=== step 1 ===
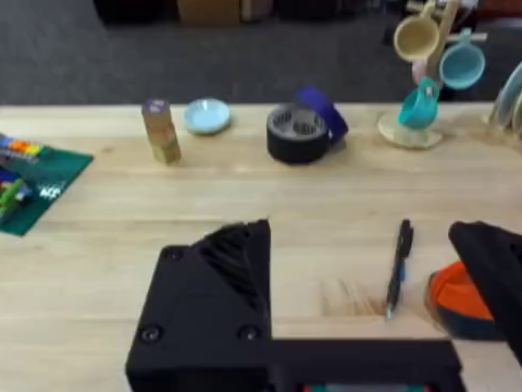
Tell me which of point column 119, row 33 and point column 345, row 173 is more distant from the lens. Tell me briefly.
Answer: Probably point column 119, row 33.
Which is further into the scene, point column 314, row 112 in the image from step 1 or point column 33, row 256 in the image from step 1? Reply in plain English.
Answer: Point column 314, row 112 in the image from step 1, I'd say.
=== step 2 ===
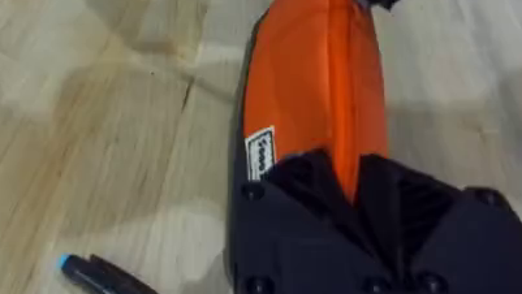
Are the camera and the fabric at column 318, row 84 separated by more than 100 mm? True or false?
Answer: True.
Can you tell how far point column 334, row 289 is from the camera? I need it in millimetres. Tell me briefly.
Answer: Roughly 106 mm.
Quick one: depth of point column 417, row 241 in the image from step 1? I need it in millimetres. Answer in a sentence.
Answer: Its depth is about 481 mm.
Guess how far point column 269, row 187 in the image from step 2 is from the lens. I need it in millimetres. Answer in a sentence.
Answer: Point column 269, row 187 in the image from step 2 sits about 141 mm away.
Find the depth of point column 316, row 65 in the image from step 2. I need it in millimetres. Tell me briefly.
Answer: 222 mm from the camera.
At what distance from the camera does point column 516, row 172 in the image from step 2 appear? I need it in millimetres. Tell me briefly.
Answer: Around 335 mm.
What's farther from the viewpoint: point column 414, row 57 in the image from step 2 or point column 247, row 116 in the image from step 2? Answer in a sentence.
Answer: My answer is point column 414, row 57 in the image from step 2.
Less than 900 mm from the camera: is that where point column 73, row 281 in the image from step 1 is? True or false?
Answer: True.
